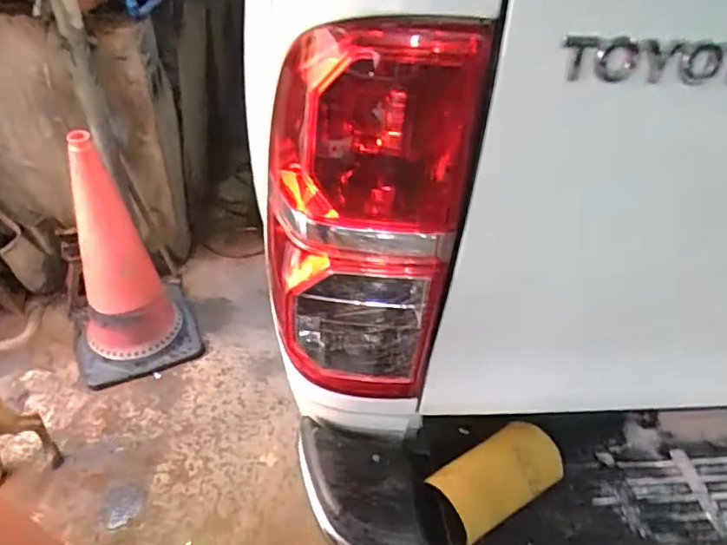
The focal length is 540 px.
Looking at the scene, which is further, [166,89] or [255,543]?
[166,89]

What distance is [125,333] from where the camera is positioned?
1738 millimetres

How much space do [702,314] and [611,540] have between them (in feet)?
0.835

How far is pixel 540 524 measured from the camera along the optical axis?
566 millimetres

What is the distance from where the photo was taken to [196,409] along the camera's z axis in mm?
1643

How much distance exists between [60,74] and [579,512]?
1646mm

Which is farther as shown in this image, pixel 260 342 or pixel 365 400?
pixel 260 342

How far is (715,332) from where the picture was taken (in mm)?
568

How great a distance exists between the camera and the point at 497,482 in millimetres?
574

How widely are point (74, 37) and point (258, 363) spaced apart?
42.16 inches

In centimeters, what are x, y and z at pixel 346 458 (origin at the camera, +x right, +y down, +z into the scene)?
(-1.8, 20.3, 58.7)

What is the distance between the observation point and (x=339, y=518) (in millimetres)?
541

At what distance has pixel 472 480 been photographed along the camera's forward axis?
57.6 cm

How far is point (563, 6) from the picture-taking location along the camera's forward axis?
37.6 cm

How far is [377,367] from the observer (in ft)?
1.722

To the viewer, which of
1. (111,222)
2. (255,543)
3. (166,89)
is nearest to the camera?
(255,543)

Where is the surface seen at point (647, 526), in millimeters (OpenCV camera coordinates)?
(305, 273, 579)

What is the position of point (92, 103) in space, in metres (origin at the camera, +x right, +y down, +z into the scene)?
(-0.782, -0.487, 1.553)

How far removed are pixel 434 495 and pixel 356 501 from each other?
84 millimetres

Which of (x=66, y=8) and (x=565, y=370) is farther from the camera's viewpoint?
(x=66, y=8)

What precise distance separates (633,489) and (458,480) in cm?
20.6

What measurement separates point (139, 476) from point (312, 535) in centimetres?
51.3

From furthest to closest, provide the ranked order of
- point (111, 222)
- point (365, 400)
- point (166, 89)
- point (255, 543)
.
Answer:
point (166, 89) > point (111, 222) > point (255, 543) > point (365, 400)
